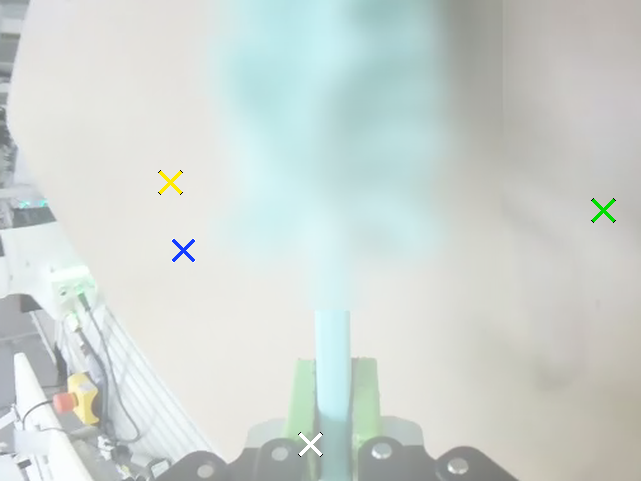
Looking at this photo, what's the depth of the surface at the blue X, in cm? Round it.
35 cm.
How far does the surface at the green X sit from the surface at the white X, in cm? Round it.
15 cm.
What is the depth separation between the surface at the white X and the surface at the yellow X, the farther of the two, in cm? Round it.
25 cm.
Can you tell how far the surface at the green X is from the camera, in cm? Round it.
17 cm.
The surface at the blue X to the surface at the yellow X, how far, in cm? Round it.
6 cm.
